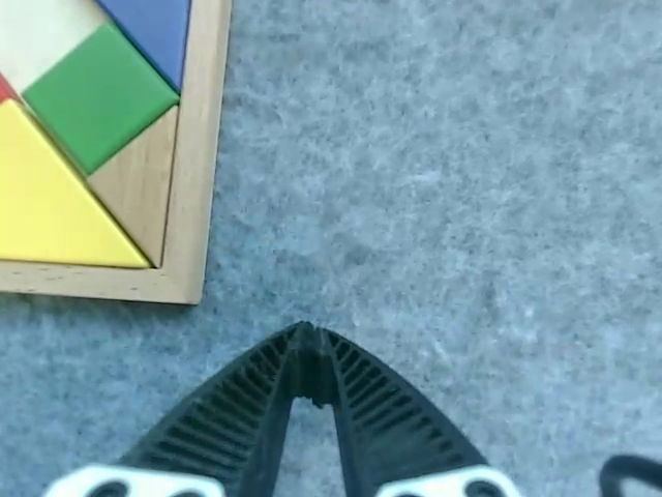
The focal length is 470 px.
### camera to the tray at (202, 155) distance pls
Relative to the camera, the tray at (202, 155) sits at a depth of 136mm.

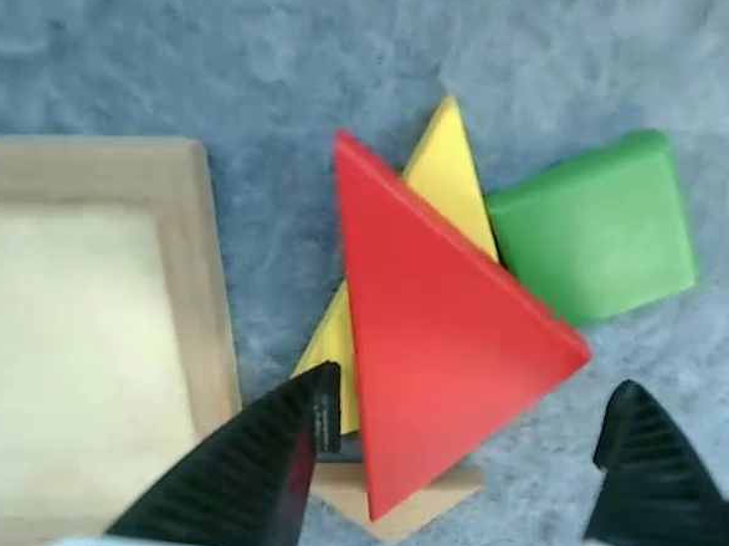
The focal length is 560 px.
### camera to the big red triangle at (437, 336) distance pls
Relative to the camera, the big red triangle at (437, 336) sits at a depth of 107mm.

